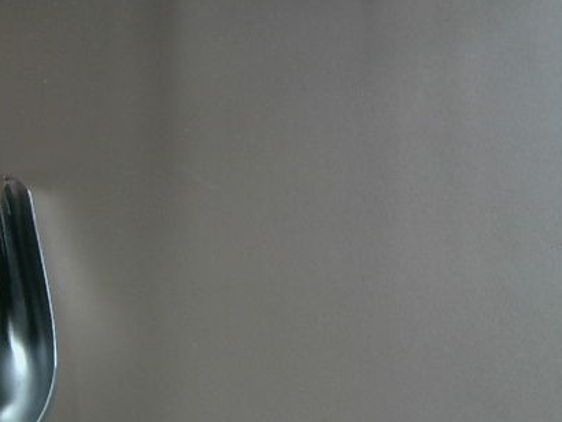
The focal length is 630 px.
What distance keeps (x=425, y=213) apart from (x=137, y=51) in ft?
0.57

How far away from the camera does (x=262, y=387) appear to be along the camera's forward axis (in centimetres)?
32.2

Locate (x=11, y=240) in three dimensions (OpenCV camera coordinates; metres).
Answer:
(-0.133, 0.015, 0.309)

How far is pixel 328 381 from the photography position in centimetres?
32.4

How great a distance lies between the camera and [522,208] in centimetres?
33.7

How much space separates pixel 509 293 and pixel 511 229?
3.4cm

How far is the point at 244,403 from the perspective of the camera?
0.32 m

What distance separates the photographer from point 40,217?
324mm

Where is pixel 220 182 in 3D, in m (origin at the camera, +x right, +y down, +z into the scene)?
(-0.032, -0.015, 0.330)

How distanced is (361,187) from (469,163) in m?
0.06

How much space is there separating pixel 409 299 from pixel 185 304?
0.12 m

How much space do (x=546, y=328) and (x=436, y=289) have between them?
0.06 meters

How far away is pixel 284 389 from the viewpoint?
1.059 feet

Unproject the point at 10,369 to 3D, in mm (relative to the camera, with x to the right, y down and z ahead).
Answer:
(-130, 76, 300)

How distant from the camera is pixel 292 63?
0.34 metres

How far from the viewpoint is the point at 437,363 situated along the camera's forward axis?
0.33 m

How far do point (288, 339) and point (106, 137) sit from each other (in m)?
0.14

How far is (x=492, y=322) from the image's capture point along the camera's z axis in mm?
331
